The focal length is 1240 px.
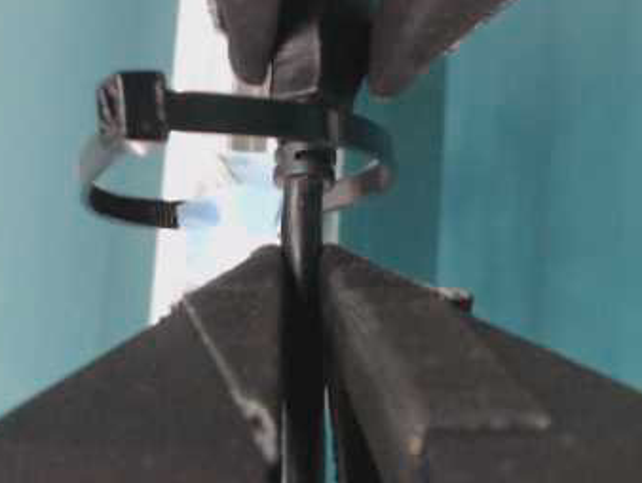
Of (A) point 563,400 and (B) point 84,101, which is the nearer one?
(A) point 563,400

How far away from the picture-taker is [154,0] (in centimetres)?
23.6

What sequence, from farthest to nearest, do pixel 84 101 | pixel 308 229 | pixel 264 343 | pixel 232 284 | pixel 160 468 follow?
pixel 84 101
pixel 308 229
pixel 232 284
pixel 264 343
pixel 160 468

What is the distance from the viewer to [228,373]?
0.315 feet

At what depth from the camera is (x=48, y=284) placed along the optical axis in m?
0.222

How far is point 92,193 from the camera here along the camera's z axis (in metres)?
0.169

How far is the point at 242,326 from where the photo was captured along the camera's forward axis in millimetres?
111

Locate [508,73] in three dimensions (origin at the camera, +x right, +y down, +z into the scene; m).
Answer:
(0.035, -0.032, 0.237)

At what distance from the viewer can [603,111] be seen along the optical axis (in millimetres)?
237

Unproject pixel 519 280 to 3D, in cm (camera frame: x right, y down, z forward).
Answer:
(3.6, 0.7, 22.9)

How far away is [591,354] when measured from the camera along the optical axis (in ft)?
0.747

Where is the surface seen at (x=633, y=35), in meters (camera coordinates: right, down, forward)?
(0.059, -0.039, 0.240)

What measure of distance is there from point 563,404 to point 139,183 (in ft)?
0.482

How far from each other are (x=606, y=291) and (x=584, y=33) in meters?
0.050

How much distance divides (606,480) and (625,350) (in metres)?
0.155

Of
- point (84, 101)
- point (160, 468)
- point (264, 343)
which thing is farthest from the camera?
point (84, 101)

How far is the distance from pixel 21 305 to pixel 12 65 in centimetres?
4.6

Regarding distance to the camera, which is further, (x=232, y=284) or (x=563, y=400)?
(x=232, y=284)

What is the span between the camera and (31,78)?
0.230m

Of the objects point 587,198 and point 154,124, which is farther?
point 587,198

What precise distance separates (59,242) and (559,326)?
93mm

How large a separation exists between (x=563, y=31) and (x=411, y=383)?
6.28 inches

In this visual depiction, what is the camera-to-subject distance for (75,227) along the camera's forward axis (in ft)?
0.738
